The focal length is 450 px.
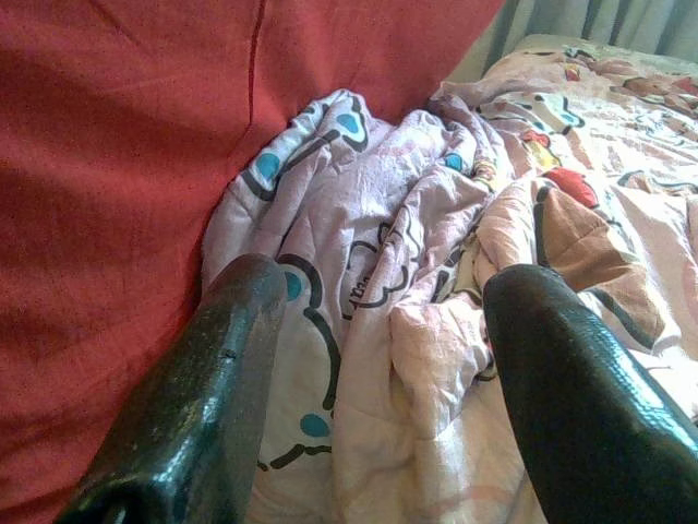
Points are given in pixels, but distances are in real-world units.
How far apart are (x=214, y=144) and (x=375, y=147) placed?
204 mm

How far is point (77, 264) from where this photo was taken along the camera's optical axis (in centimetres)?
24.4

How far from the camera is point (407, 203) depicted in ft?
1.439

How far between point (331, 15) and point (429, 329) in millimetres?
270

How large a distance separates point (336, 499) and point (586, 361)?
39.5 centimetres

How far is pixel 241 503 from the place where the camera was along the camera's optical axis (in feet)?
0.224

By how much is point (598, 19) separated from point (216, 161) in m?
1.529

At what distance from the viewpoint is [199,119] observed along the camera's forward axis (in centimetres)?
26.8

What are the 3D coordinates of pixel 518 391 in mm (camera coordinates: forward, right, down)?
(84, 33, 25)

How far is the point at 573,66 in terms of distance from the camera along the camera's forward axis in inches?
41.99

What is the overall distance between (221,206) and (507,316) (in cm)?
33.1

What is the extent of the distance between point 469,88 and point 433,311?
2.239ft

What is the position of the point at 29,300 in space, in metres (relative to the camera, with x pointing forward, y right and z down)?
(0.230, -0.165, 0.020)

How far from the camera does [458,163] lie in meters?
0.502

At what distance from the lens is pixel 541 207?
44.9 centimetres

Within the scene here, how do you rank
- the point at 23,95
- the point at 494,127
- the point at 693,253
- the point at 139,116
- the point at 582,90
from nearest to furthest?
the point at 23,95 < the point at 139,116 < the point at 693,253 < the point at 494,127 < the point at 582,90

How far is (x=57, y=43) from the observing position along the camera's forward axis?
166 mm

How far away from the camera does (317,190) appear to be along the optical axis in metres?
0.414

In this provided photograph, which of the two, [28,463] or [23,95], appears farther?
[28,463]

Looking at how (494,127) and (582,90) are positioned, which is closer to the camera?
(494,127)

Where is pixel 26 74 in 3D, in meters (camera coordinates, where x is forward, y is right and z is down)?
(0.163, -0.118, -0.069)

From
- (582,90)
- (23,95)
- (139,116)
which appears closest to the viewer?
(23,95)

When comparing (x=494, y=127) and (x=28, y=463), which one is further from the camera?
(x=494, y=127)
